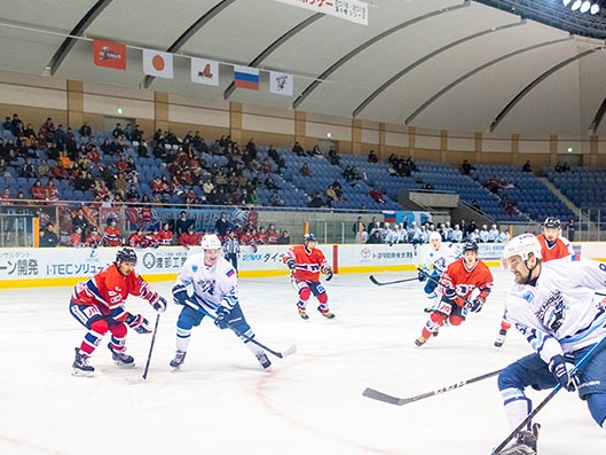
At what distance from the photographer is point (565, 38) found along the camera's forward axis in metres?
26.1

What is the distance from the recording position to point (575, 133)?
35.2m

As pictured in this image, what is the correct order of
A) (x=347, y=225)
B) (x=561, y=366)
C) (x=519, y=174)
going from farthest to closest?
(x=519, y=174), (x=347, y=225), (x=561, y=366)

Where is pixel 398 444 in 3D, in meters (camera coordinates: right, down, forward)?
(0.56, 1.27, 4.52)

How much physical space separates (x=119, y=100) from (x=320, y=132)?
8721 millimetres

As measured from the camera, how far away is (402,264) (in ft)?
75.4

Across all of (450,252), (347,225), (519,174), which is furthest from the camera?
(519,174)

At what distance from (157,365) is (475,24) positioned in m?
20.1

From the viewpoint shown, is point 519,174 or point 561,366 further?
point 519,174

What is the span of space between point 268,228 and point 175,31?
6383 mm

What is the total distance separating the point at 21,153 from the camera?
19915mm

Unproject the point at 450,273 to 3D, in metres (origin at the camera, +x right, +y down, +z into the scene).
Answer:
(1.64, 0.51, 8.65)

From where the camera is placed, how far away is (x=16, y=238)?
1544 cm

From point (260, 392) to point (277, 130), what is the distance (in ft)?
77.4

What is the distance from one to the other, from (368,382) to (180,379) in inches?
61.9

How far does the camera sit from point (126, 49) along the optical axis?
21.8 metres

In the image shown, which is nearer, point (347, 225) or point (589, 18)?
point (347, 225)

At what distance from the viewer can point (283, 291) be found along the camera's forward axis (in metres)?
15.4

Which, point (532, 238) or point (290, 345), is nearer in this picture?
point (532, 238)

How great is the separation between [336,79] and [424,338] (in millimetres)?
19652

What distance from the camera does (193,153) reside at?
24235 millimetres

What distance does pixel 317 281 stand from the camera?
36.0 ft

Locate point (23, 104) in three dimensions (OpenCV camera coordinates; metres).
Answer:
(-8.06, -3.53, 22.42)
